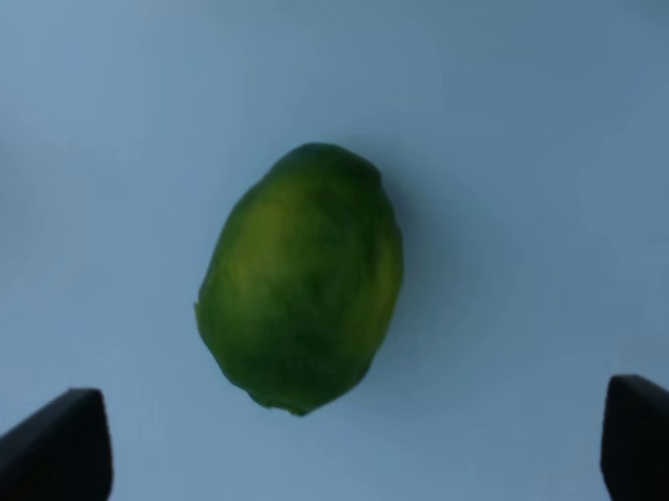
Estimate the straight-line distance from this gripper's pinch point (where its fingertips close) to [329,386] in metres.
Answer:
0.069

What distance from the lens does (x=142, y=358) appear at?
24.1cm

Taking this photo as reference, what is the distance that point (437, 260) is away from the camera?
9.21 inches

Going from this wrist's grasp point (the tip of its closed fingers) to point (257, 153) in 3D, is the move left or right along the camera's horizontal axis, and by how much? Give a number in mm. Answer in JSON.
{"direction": "left", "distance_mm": 33}

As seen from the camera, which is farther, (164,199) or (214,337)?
(164,199)

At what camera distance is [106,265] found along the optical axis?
0.239m

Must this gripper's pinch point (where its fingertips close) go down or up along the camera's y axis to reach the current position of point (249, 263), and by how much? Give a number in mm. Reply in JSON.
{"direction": "up", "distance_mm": 28}

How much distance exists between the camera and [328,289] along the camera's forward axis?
17.9cm

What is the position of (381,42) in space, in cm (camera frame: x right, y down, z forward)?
(1.7, -7.7, 22.9)

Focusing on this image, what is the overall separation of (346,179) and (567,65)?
10.1 cm

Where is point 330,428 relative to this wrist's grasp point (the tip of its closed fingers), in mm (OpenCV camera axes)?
(-6, 35, 119)

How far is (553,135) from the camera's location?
9.12 inches

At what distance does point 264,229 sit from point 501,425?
123 millimetres

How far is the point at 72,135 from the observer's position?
0.235m

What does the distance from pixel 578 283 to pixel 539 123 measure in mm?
60

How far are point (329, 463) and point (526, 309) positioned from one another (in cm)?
9.4

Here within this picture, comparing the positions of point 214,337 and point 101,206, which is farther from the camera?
point 101,206

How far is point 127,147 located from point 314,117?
7.0 centimetres

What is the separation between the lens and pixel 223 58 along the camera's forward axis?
0.231 meters

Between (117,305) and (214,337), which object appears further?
(117,305)

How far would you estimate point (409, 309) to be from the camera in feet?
0.771

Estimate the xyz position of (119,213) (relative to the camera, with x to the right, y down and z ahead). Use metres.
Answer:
(-0.080, -0.016, 0.237)

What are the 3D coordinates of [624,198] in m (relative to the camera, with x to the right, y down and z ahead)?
(0.106, -0.021, 0.233)

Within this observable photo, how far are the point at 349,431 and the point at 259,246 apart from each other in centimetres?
9.5

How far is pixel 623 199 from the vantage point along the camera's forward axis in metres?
0.233
